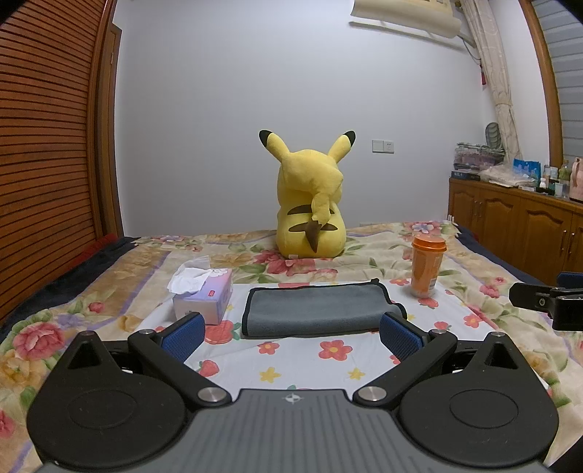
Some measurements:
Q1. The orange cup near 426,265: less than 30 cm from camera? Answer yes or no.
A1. No

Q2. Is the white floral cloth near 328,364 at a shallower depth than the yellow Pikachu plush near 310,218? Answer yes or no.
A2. Yes

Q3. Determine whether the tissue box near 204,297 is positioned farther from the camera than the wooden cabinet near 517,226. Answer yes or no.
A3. No

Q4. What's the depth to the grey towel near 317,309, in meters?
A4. 0.516

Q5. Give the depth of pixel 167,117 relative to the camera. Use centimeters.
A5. 158.5

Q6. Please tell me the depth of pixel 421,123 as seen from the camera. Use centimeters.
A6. 170.5

